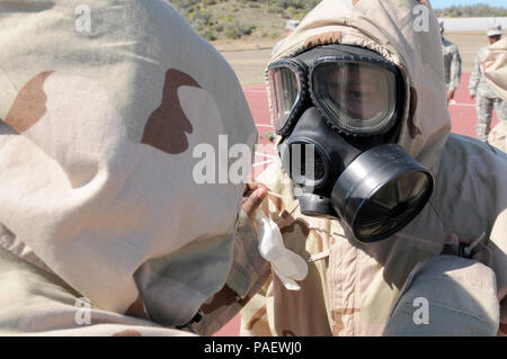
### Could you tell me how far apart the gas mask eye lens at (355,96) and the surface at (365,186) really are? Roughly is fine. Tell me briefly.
I'd say 11 cm.

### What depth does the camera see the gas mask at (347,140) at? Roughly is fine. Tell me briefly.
The gas mask at (347,140) sits about 80 cm away.

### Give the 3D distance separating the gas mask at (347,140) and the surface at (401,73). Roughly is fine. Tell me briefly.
Roughly 9 cm in a straight line.

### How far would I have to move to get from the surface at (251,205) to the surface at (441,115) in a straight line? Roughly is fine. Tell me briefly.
Looks like 23 cm.

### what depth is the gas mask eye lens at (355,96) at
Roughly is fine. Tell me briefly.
80 cm or so.

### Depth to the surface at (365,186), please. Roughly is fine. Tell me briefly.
It's about 75 cm away.

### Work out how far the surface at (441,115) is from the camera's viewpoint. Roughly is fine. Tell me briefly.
It's roughly 81 cm from the lens.

